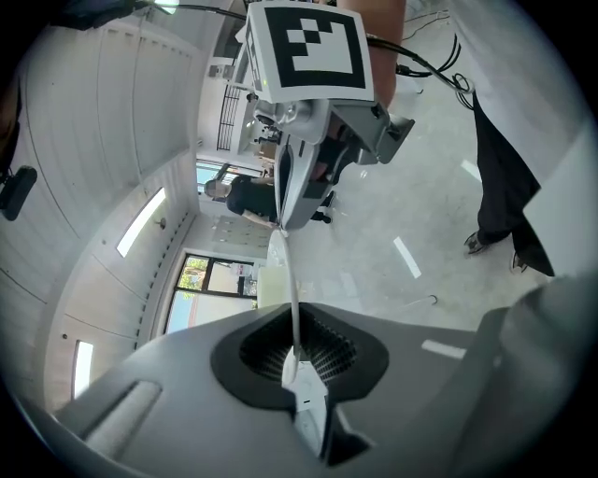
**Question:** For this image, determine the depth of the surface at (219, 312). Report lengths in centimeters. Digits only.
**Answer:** 252.3

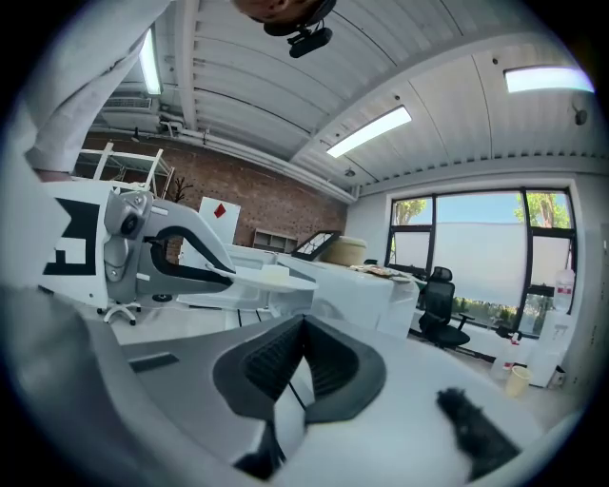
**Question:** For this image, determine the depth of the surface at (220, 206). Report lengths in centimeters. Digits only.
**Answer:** 171.4

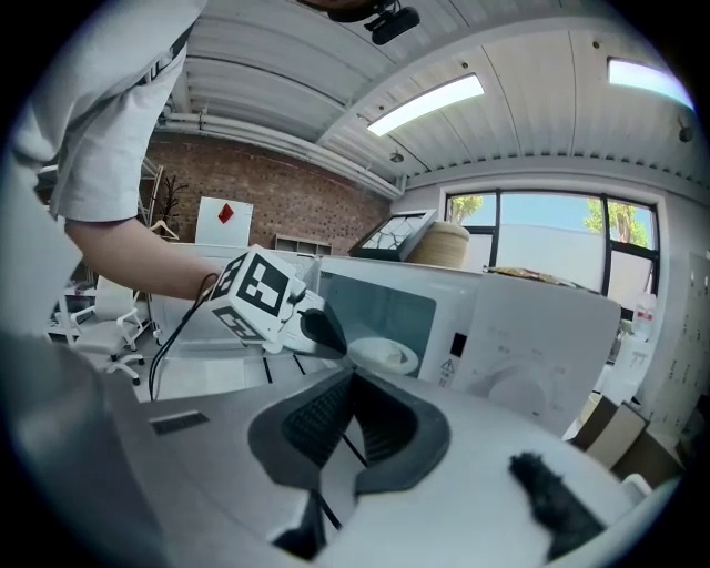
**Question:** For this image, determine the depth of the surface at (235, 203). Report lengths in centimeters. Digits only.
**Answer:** 132.9

